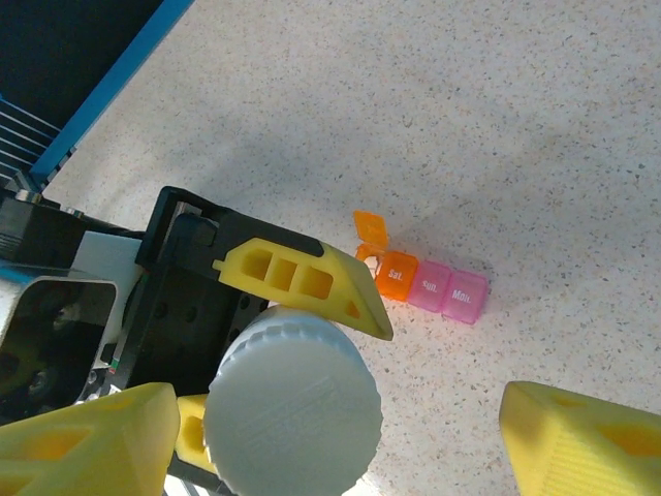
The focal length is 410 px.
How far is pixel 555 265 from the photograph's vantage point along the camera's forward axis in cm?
32.1

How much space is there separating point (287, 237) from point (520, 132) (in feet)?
0.989

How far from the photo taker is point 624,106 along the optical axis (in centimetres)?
33.1

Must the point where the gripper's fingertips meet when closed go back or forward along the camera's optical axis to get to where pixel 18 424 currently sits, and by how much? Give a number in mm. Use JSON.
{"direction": "back", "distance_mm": 23}

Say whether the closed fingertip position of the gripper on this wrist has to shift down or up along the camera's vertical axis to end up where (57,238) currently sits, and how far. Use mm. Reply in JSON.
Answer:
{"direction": "up", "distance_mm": 39}

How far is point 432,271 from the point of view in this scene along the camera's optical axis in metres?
0.334

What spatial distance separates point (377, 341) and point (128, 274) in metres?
0.244

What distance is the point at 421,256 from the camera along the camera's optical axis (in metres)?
0.364

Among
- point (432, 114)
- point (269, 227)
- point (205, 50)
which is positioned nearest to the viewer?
point (269, 227)

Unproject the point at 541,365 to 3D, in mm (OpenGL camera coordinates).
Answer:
(160, -86, -306)

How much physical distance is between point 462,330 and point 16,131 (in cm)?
70.3

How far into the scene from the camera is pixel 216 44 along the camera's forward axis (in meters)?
0.547

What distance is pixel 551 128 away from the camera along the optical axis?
0.349 metres

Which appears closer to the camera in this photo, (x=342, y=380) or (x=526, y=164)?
(x=342, y=380)

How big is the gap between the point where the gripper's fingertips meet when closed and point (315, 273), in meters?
0.056

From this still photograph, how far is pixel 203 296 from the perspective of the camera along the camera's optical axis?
0.168 meters

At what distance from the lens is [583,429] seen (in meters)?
0.067

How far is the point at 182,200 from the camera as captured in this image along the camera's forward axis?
0.165m

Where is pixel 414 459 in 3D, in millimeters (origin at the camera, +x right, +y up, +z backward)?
(66, -166, -322)

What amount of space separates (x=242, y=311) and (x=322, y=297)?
61mm

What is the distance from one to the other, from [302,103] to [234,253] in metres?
0.362

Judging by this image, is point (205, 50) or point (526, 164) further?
point (205, 50)

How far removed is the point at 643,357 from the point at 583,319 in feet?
0.143

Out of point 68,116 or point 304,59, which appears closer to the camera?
point 304,59

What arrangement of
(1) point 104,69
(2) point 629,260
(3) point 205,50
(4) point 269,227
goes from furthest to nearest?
(1) point 104,69 > (3) point 205,50 > (2) point 629,260 > (4) point 269,227

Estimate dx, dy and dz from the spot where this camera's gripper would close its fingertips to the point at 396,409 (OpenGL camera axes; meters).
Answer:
(0.052, -0.097, -0.245)

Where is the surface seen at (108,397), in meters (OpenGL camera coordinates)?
(-0.046, -0.030, -0.082)
